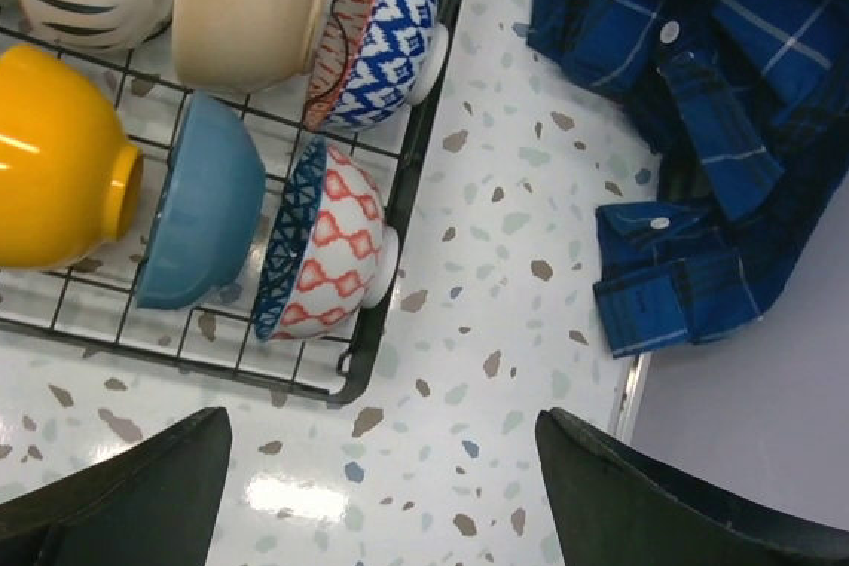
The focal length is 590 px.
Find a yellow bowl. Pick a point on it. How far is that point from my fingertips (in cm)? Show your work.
Where the fingertips would meet: pixel (380, 416), depth ≈ 14.9 cm
Yellow bowl: pixel (52, 170), depth ≈ 25.6 cm
Ahead = object depth − fingertip depth = 25.6 − 14.9 = 10.7 cm
Right of the fingertips ≈ -14.6 cm
Down from the fingertips ≈ -9.6 cm
Straight-line distance = √(ahead² + right² + down²) = √(10.7² + (-14.6)² + (-9.6)²) = 20.5 cm
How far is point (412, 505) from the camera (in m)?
0.413
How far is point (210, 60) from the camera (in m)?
0.291
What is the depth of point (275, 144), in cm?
38.6
